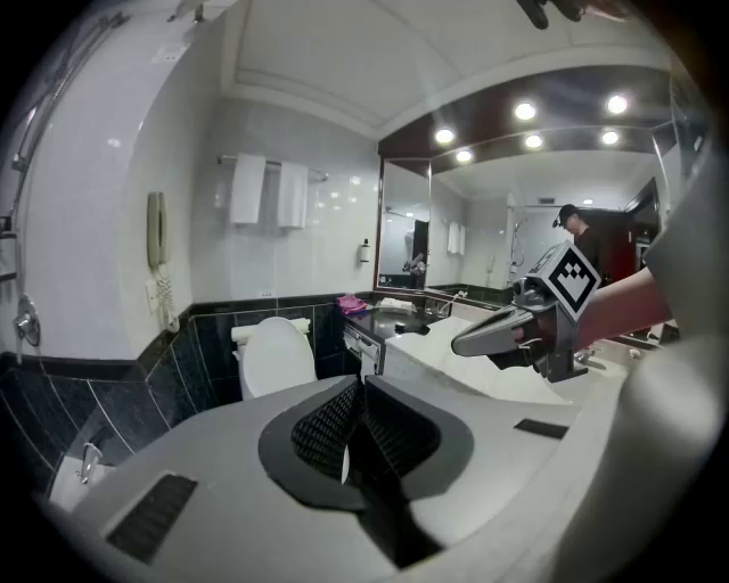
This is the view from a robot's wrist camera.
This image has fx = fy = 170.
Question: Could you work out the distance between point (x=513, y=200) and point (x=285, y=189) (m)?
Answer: The straight-line distance between point (x=513, y=200) and point (x=285, y=189) is 2.48 metres.

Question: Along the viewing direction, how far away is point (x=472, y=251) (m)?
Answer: Point (x=472, y=251) lies at roughly 2.09 metres from the camera.

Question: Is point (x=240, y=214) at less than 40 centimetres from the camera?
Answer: Nope.

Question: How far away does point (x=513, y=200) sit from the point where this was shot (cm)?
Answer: Point (x=513, y=200) sits 160 centimetres from the camera.

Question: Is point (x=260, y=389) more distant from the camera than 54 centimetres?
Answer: Yep.

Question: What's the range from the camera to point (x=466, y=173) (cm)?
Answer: The camera is separated from point (x=466, y=173) by 152 centimetres.

